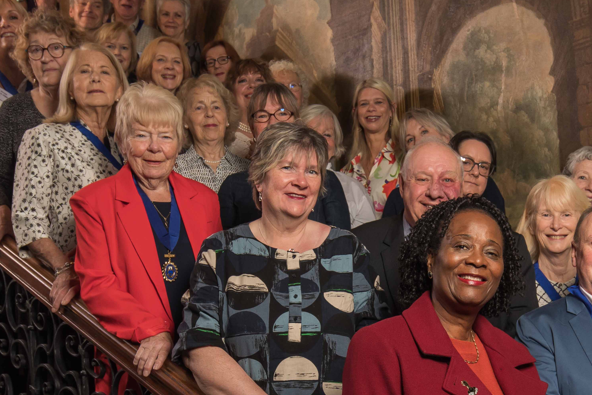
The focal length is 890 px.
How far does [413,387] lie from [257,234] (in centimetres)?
75

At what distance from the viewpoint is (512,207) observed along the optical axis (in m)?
4.99

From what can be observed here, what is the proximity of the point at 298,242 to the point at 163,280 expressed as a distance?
554 mm

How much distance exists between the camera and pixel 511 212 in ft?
16.5

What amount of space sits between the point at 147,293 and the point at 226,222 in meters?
0.50

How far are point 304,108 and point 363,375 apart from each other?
2441mm

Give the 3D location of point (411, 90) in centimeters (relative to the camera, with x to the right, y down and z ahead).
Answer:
(74, -68, 567)

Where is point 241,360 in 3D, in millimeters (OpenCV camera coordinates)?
(-144, 441, 2433)

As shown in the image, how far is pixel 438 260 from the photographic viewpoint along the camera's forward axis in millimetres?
2244

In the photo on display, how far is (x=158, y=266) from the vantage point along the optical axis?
2.88 m

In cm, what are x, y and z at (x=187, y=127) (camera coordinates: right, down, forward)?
(-44, -29, 379)

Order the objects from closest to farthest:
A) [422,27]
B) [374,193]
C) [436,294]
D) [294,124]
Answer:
[436,294] → [294,124] → [374,193] → [422,27]

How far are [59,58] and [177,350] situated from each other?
1.93 m

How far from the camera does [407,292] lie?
94.0 inches

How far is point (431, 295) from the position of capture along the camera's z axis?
7.45 ft

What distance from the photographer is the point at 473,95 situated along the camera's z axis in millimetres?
5240

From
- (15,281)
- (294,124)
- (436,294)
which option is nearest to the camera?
(436,294)

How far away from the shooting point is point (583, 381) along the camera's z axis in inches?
99.0

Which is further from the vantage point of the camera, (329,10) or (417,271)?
(329,10)

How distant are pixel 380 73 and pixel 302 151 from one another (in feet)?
11.3

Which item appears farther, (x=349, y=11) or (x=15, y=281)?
(x=349, y=11)

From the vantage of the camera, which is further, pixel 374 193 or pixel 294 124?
pixel 374 193

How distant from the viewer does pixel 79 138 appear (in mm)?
3429
